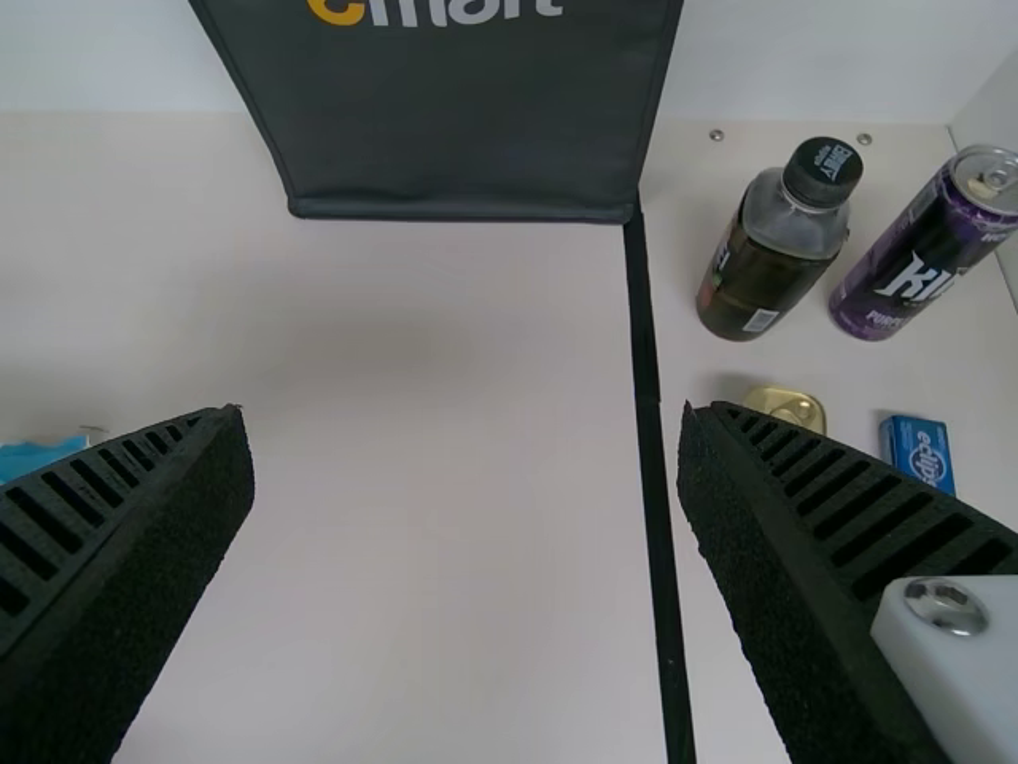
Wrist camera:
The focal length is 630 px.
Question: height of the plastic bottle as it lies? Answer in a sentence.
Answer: The plastic bottle rises 16.7 centimeters from the table.

